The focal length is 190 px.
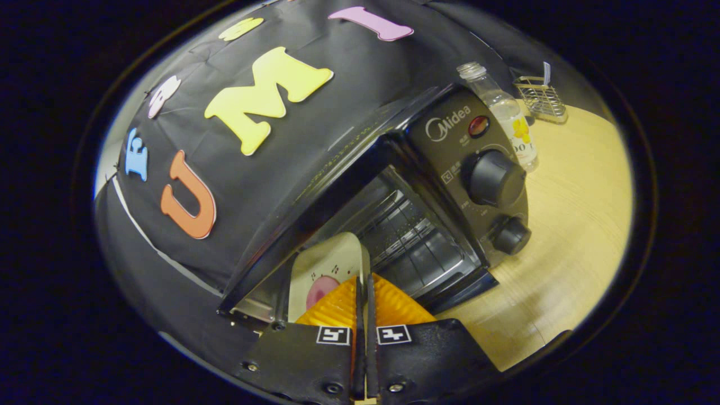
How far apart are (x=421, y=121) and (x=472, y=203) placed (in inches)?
2.43

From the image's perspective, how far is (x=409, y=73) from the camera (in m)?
0.373

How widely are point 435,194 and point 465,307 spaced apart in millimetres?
161

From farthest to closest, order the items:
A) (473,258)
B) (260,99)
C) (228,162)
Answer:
(228,162) → (260,99) → (473,258)

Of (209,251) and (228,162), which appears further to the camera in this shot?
(209,251)

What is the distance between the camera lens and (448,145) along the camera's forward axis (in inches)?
2.93

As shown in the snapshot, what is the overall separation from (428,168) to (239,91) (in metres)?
0.595

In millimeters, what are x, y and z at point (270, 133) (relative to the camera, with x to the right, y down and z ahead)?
(-246, -224, 411)

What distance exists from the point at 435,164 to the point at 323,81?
47.8 cm

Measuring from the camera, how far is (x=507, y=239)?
0.108m

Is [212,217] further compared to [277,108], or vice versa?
[212,217]

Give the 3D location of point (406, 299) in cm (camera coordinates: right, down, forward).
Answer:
(2.8, 6.7, 9.8)

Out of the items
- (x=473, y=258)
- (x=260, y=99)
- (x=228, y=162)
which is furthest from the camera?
(x=228, y=162)

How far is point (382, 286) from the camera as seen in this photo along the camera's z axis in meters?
0.117

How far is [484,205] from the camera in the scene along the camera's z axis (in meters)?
0.096

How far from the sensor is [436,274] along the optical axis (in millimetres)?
169

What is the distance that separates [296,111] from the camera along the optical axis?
0.397m

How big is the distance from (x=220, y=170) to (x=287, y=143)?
0.796 ft

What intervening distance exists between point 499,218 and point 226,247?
0.731 metres

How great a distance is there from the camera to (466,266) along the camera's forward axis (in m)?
0.151

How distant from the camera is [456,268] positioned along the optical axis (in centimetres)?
15.7

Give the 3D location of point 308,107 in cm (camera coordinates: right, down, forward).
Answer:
(-13.9, -29.2, 39.8)

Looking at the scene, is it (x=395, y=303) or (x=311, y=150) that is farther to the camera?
(x=311, y=150)
